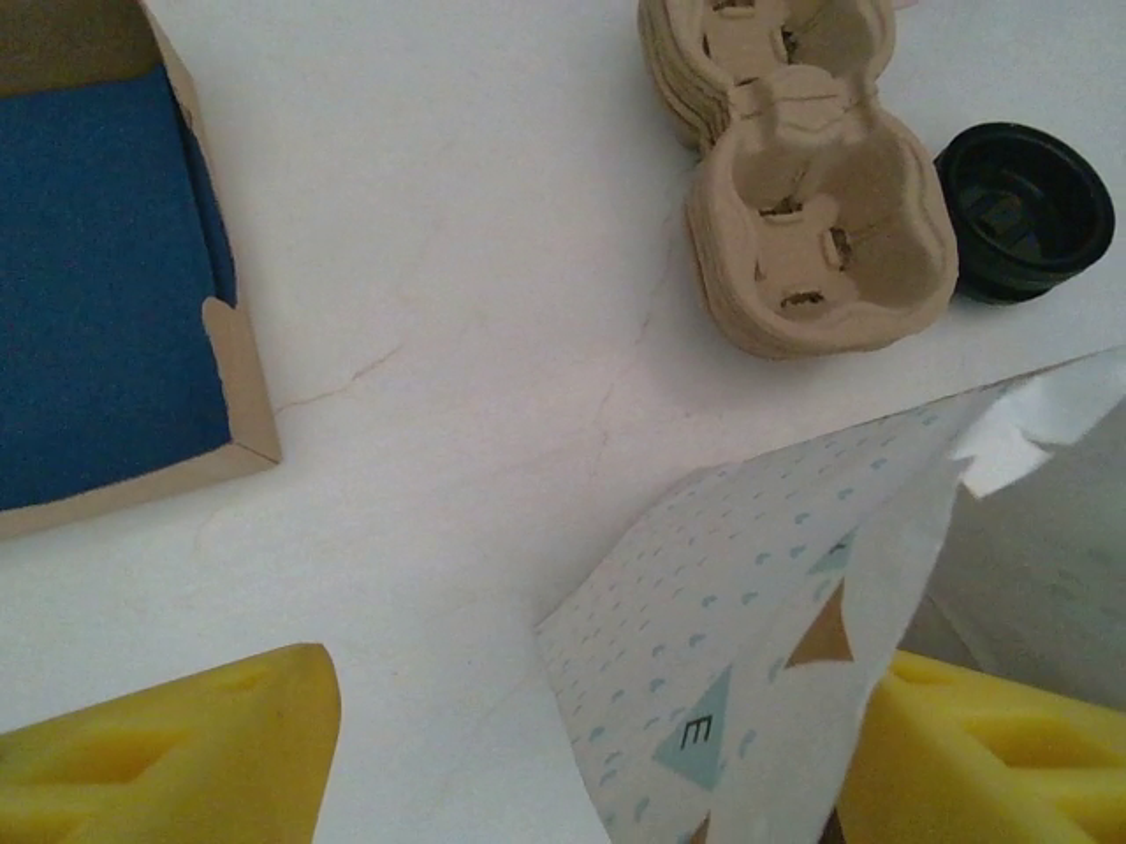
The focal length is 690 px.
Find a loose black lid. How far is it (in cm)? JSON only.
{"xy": [1024, 211], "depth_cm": 35.8}
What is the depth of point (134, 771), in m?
0.07
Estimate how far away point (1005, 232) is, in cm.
34.8
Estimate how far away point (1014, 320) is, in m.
0.37
